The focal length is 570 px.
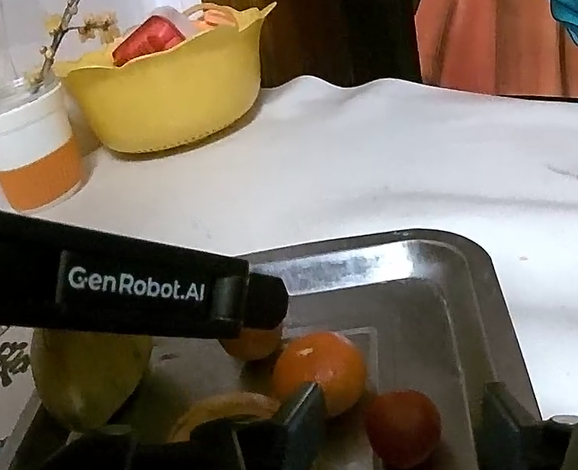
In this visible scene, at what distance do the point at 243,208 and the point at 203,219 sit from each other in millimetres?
28

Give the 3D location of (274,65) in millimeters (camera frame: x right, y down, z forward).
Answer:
(-21, -192, 630)

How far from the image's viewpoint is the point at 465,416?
0.577 ft

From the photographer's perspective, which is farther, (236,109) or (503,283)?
(236,109)

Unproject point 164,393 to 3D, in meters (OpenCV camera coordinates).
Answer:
(-0.054, 0.065, 0.231)

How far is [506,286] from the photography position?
9.58 inches

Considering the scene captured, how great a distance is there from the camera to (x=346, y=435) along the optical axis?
0.613 feet

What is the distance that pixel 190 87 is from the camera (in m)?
0.462

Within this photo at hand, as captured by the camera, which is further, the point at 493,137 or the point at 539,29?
the point at 539,29

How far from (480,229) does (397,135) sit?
0.170 metres

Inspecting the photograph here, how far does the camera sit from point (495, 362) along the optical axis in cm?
17.7

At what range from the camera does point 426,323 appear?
0.738ft

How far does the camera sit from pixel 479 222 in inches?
11.36

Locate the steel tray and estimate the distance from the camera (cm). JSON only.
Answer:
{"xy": [474, 314], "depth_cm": 20.9}

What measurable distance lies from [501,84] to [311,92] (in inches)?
12.63

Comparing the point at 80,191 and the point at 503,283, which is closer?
the point at 503,283

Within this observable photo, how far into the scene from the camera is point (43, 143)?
1.456ft

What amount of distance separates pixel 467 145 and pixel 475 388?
0.255 metres
